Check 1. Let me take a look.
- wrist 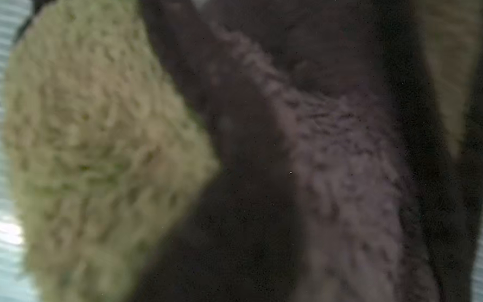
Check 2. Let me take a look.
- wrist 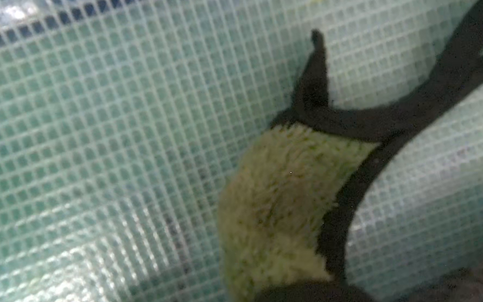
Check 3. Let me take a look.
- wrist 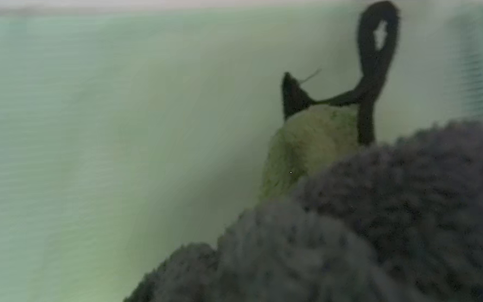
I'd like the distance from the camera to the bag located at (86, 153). 6 in or so.
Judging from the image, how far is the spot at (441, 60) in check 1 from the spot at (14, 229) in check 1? About 5 in.
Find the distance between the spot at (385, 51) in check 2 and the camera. 4 in from the camera.
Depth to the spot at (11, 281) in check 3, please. 6 in.
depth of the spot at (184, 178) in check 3 Roughly 6 in from the viewpoint.
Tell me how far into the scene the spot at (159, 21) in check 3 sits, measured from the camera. About 6 in.
